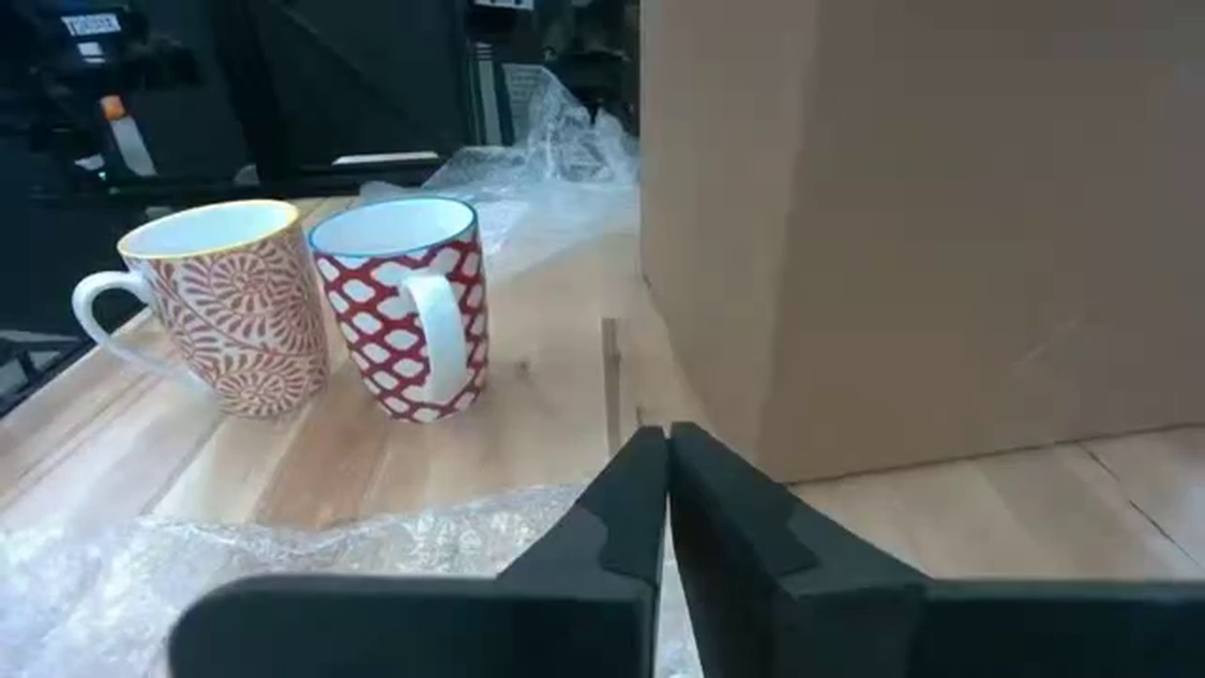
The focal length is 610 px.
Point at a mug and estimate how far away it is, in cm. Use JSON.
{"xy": [215, 257], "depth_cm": 29.4}
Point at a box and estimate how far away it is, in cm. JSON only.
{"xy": [923, 238], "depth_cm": 20.8}
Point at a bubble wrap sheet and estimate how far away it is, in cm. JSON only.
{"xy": [98, 586], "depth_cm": 25.6}
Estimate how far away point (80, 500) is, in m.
0.30
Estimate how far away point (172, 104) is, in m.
0.71
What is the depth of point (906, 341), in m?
0.24
